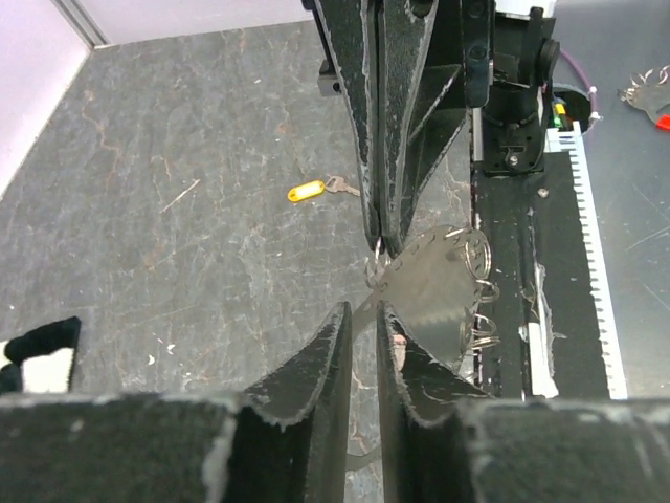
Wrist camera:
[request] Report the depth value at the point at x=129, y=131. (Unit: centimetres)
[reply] 73.9
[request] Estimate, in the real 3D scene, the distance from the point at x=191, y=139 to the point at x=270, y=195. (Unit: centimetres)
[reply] 18.6
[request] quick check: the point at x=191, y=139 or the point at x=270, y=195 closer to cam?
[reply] point at x=270, y=195
